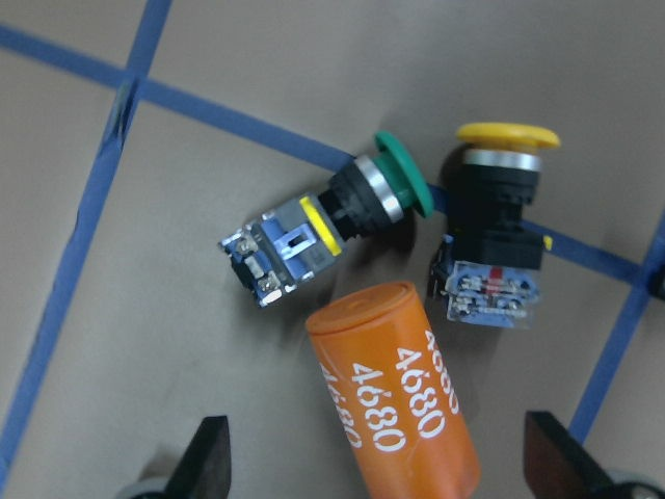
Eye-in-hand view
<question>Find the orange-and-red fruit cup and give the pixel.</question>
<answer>There isn't an orange-and-red fruit cup in this view.</answer>
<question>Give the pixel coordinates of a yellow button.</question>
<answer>(498, 230)</answer>
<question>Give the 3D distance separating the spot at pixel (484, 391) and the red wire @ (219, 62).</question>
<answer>I can't find the red wire in this picture.</answer>
